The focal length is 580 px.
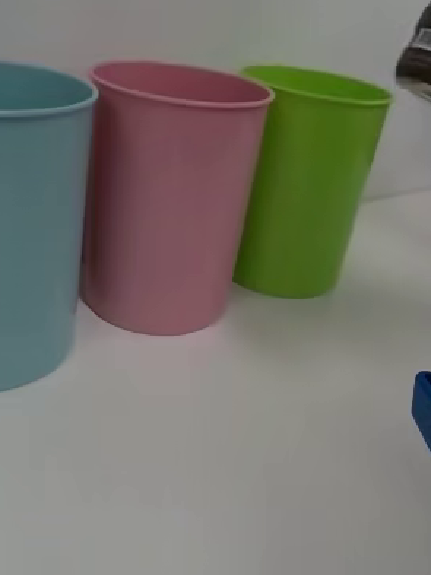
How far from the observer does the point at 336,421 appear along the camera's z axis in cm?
46.4

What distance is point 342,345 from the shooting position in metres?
0.560

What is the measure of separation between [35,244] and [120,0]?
0.280 metres

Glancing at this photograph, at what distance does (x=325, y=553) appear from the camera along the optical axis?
1.192ft

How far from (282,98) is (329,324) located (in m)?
0.230

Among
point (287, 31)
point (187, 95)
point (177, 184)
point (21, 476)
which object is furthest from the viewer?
point (287, 31)

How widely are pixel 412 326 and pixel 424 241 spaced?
24.3 centimetres

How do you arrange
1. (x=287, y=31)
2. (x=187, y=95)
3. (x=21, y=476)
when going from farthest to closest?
(x=287, y=31) → (x=187, y=95) → (x=21, y=476)

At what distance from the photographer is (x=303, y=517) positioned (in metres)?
0.384

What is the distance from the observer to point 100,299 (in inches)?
21.11

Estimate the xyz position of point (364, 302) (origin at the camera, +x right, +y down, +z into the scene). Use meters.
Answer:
(0.164, 0.016, 0.637)

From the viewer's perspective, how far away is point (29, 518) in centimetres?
35.4

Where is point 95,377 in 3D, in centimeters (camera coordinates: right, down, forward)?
(-9.7, 7.2, 47.2)

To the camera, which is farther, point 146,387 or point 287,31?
point 287,31

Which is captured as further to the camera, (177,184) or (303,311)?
(303,311)

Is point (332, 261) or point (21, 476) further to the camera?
point (332, 261)

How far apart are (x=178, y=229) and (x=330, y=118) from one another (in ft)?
0.600

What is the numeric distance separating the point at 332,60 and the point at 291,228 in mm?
294

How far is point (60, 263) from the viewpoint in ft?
1.389

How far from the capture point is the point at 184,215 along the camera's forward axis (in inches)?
18.67

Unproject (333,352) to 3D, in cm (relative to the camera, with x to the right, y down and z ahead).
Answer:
(11.1, 6.0, 54.6)

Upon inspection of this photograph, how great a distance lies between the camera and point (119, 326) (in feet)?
1.758

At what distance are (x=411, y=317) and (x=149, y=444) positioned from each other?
1.106 feet
